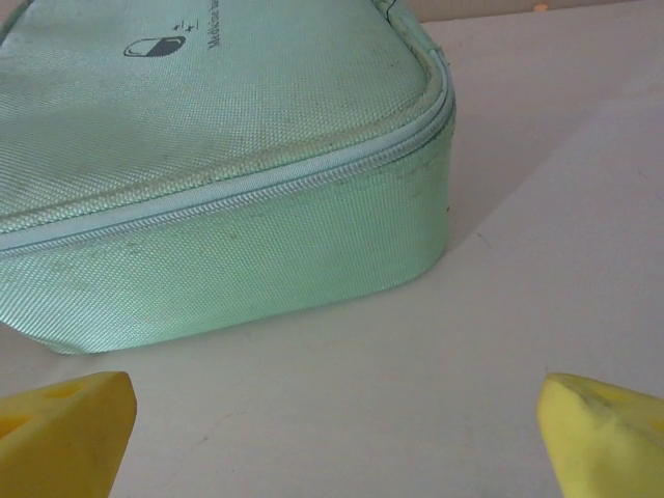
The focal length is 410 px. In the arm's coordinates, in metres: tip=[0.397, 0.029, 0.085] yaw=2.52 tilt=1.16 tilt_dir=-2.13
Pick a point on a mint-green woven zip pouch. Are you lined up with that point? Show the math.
Mint-green woven zip pouch: pixel (220, 163)
Going straight down, the gripper lands at: (365, 463)
Error right in the picture ≈ -0.034 m
Error up in the picture ≈ 0.070 m
Picture right, in the arm's axes = (cos(yaw), sin(yaw)) = (cos(2.52), sin(2.52)) = (-0.813, 0.582)
Picture up, in the arm's axes = (-sin(yaw), cos(yaw)) = (-0.582, -0.813)
Move = error right × picture right + error up × picture up = -0.034 × (-0.813, 0.582) + 0.070 × (-0.582, -0.813) = (-0.013, -0.077) m
Goal = tip + move = (0.397, 0.029) + (-0.013, -0.077) = (0.384, -0.048) m
Distance to move = √((-0.013)² + (-0.077)²) = 0.078 m
Lined up (within 0.02 m)? 0.078 ≥ 0.02, so no
